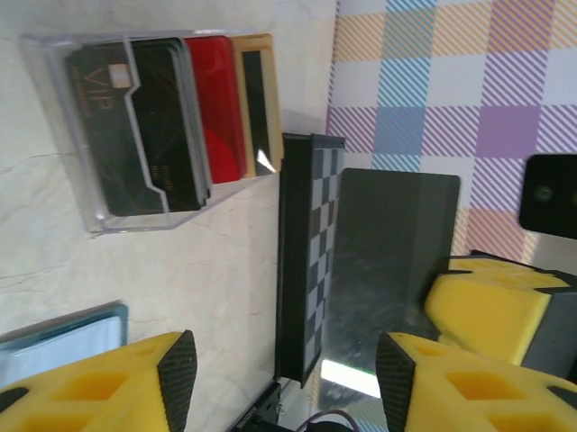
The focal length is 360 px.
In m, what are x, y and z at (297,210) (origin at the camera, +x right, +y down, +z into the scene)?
(0.018, -0.009, 0.460)

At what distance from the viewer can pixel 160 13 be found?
0.239m

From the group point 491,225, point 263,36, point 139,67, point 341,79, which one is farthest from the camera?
point 341,79

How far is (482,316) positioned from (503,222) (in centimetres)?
56.1

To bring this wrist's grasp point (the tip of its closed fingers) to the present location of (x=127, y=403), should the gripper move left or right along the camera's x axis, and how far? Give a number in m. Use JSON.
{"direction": "left", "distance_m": 0.026}

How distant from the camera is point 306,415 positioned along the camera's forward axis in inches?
27.64

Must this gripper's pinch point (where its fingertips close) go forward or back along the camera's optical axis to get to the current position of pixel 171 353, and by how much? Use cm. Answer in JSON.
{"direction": "back", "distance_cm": 1.7}

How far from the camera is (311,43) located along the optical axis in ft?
1.692

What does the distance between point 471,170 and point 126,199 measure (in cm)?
58.8

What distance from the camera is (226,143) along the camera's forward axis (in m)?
0.212

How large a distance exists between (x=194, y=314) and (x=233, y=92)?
0.198m

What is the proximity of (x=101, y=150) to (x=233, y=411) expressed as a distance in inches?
13.33

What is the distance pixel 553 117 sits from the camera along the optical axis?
0.564m

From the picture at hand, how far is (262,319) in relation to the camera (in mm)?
455

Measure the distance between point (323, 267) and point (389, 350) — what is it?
466mm

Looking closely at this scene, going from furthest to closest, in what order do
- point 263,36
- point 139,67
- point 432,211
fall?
point 263,36 → point 139,67 → point 432,211

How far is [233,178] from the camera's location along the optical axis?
0.222m

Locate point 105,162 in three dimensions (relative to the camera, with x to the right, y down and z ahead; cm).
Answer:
(-9.9, -3.0, 19.5)

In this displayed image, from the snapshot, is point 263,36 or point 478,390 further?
point 263,36

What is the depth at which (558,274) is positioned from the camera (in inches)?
6.08

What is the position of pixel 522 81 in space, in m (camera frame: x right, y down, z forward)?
(0.394, -0.224, 0.577)

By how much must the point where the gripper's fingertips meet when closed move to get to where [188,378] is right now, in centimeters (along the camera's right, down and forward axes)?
(-2.4, 0.5, -0.5)

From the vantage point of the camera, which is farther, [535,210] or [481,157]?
[481,157]

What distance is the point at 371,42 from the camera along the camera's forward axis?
0.664 m

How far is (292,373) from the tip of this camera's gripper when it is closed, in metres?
0.456

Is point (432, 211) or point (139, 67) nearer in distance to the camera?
point (432, 211)
